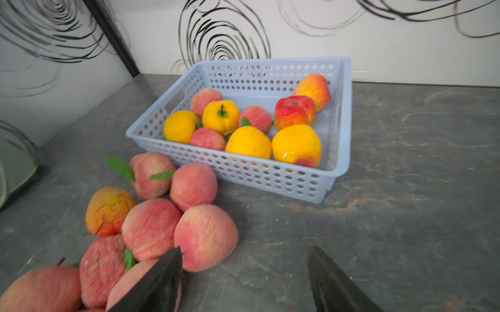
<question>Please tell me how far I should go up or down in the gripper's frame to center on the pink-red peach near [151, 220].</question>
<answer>Down by 0.069 meters.</answer>
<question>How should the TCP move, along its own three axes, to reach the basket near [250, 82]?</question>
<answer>Right by 0.011 meters; up by 0.045 meters; forward by 0.384 meters.</answer>
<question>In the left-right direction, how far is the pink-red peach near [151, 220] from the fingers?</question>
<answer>Left by 0.111 meters.</answer>
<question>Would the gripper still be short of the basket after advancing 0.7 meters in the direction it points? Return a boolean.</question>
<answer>False</answer>
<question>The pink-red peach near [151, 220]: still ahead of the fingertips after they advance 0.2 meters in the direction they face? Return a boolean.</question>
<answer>False</answer>
